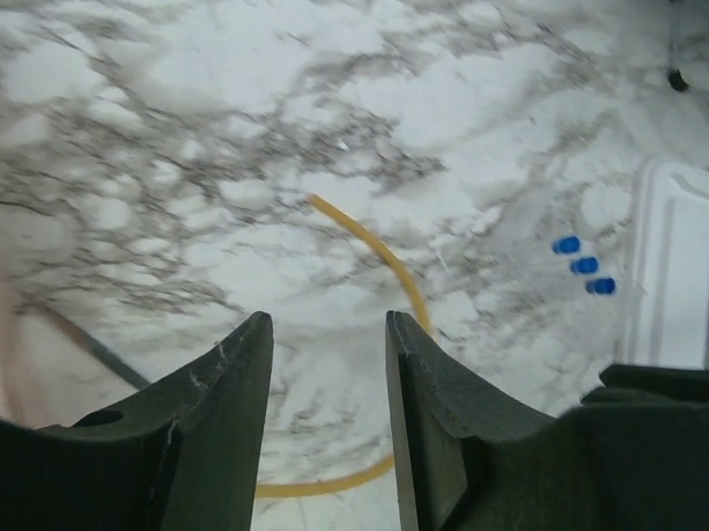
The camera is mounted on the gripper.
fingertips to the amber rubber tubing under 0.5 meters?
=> yes
